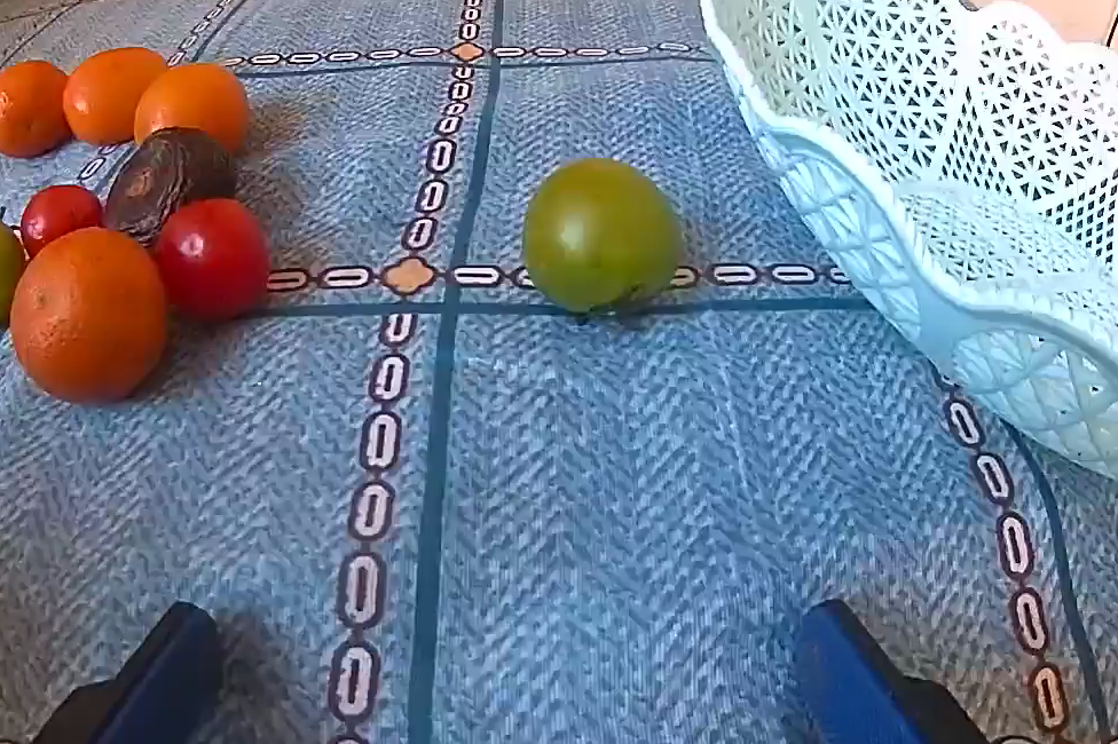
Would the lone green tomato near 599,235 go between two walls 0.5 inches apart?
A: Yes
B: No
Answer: B
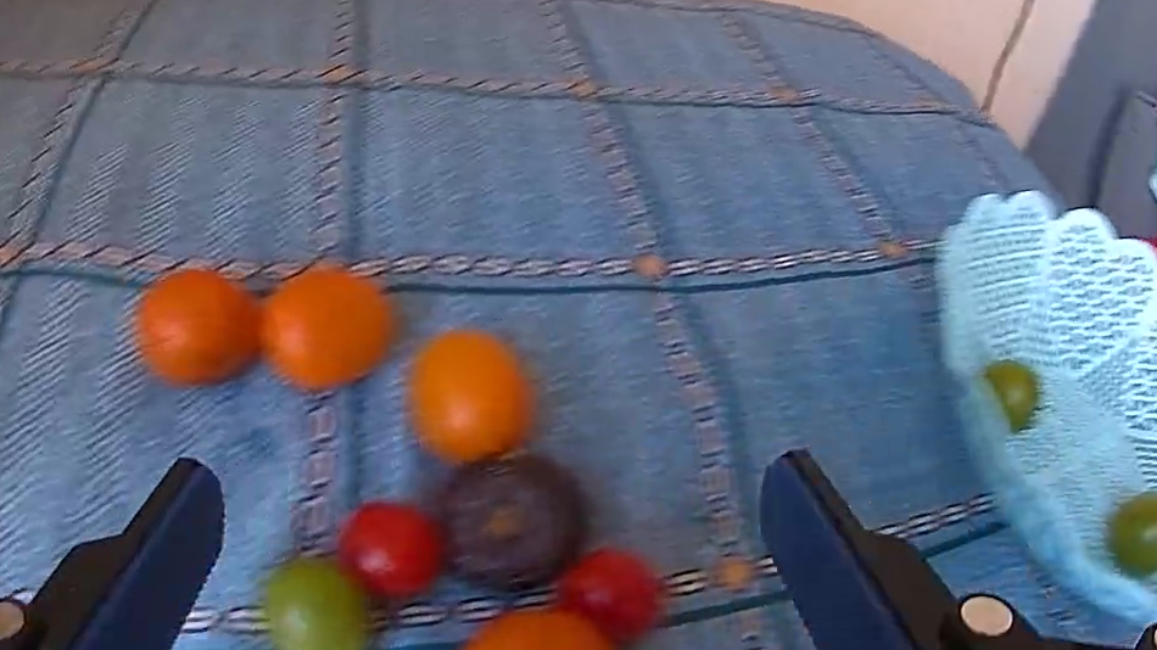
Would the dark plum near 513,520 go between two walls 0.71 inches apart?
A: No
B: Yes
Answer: A
